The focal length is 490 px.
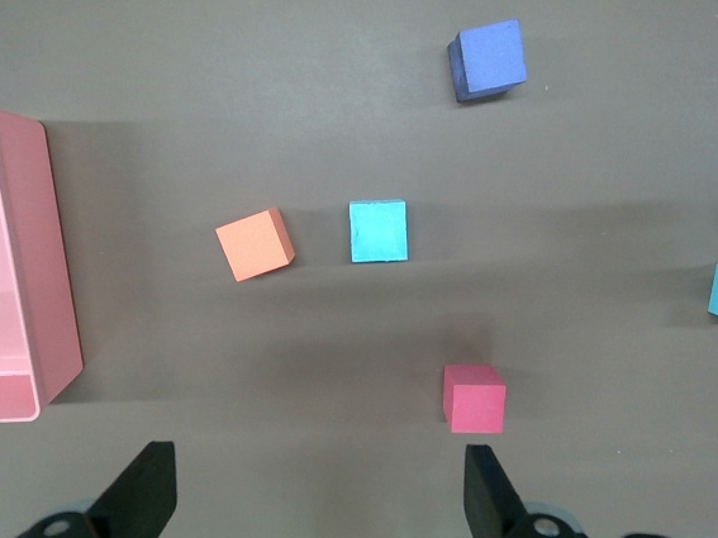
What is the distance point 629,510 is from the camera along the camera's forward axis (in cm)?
64.8

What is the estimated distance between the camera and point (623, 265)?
0.581 meters

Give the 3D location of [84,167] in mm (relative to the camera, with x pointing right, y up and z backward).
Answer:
(-312, 115, -551)

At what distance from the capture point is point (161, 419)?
61.4 cm

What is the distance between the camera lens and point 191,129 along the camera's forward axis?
544 mm

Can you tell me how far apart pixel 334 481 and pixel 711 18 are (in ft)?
2.263

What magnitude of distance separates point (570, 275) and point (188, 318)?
0.460 metres

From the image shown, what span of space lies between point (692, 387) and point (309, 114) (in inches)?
22.62

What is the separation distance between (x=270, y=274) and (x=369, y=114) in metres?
0.214

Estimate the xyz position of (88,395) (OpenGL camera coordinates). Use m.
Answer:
(-0.339, -0.159, -0.606)

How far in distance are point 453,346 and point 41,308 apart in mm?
464

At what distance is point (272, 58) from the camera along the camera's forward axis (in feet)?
1.740

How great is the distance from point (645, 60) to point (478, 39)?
20.6cm

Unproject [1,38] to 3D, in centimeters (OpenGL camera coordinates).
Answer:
(-38.6, 24.9, -52.3)

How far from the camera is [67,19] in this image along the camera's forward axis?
52.0 cm

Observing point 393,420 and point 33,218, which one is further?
point 393,420

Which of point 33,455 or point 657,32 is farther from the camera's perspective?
point 33,455

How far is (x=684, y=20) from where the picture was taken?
0.528 metres

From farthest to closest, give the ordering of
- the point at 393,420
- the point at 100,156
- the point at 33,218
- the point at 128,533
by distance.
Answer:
1. the point at 393,420
2. the point at 100,156
3. the point at 33,218
4. the point at 128,533

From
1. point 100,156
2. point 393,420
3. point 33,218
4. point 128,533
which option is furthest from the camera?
point 393,420

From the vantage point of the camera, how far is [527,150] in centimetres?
55.3

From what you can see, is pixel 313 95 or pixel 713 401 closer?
pixel 313 95

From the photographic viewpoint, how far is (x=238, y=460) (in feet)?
2.054
